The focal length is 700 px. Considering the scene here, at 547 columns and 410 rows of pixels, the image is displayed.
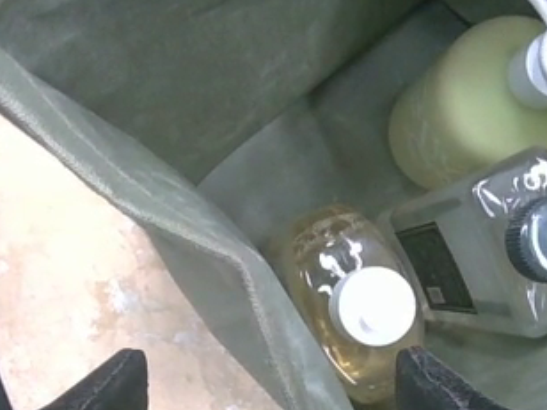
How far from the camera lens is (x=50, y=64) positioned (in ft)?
0.764

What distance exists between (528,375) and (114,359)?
0.201 metres

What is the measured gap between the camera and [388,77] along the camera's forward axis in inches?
18.10

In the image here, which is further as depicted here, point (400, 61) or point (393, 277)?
point (400, 61)

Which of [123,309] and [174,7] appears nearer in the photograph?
[174,7]

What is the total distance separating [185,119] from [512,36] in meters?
0.162

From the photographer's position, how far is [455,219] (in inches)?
12.41

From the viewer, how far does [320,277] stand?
0.296 metres

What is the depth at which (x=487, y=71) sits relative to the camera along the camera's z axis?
34.0 cm

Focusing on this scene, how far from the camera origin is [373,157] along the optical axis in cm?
45.6

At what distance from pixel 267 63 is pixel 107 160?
0.638ft

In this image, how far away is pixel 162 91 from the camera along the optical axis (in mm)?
316

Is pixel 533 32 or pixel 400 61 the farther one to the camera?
pixel 400 61

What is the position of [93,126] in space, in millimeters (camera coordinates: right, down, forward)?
(-55, -23, 217)

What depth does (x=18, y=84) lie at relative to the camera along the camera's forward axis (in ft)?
0.563

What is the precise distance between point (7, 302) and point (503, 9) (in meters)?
0.339

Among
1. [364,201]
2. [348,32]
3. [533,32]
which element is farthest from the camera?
[364,201]

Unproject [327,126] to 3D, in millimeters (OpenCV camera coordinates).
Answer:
(35, -49, 456)

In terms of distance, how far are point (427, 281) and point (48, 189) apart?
0.236 m

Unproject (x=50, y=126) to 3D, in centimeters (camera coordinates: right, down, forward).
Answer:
(-5.2, -1.8, 16.7)

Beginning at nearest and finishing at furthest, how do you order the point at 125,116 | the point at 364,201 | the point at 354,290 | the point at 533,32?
1. the point at 354,290
2. the point at 125,116
3. the point at 533,32
4. the point at 364,201

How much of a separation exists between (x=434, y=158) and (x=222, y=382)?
0.613 ft

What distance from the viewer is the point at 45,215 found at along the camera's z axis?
434 mm
